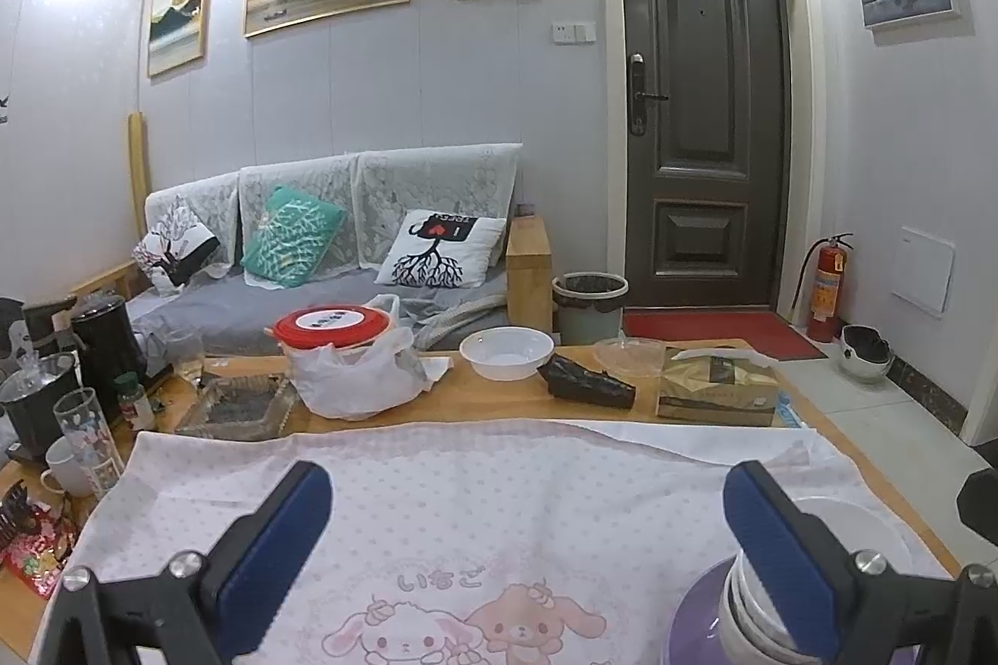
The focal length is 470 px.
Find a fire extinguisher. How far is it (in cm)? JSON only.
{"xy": [831, 262], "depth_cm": 172.5}
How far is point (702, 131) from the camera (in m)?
1.932
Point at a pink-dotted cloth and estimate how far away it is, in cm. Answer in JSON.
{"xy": [464, 641], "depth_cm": 28.5}
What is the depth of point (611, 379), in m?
0.611
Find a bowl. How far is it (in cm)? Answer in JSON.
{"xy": [502, 351], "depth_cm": 75.5}
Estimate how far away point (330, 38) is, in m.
1.542
